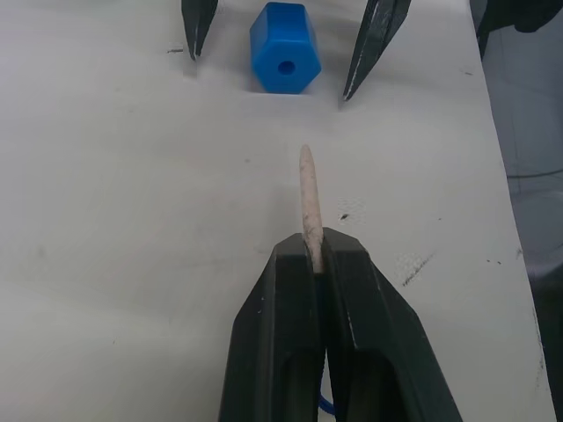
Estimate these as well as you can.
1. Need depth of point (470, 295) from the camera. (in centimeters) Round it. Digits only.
12
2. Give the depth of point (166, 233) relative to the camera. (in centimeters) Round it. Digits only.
12
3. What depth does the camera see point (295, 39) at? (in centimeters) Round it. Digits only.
14
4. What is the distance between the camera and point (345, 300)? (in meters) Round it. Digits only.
0.06
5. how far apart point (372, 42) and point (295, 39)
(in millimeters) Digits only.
33
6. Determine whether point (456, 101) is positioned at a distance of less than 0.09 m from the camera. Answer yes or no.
No.
